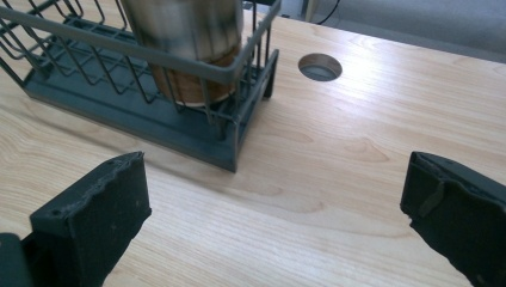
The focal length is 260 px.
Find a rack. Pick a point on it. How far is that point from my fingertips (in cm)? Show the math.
Where the fingertips would meet: at (273, 158), depth ≈ 11.2 cm
Rack: at (90, 77), depth ≈ 24.4 cm
Ahead = object depth - fingertip depth = 24.4 - 11.2 = 13.2 cm
Right of the fingertips ≈ -16.2 cm
Down from the fingertips ≈ -6.9 cm
Distance = √(ahead² + right² + down²) = √(13.2² + (-16.2)² + (-6.9)²) = 22.0 cm
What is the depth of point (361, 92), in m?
0.273
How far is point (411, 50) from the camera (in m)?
0.317
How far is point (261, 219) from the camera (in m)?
0.195
